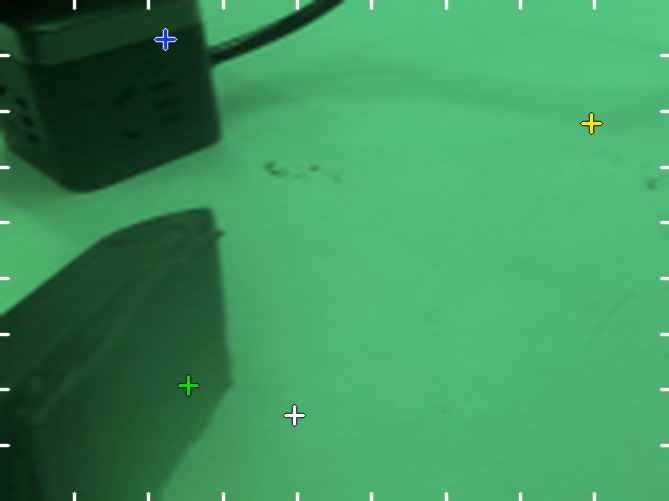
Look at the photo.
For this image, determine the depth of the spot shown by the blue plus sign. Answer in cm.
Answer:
28.4 centimetres
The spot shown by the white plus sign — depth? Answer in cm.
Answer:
19.7 centimetres
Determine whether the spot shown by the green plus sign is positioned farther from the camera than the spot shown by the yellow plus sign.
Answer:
No
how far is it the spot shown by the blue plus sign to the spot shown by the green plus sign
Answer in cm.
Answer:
21.7 centimetres
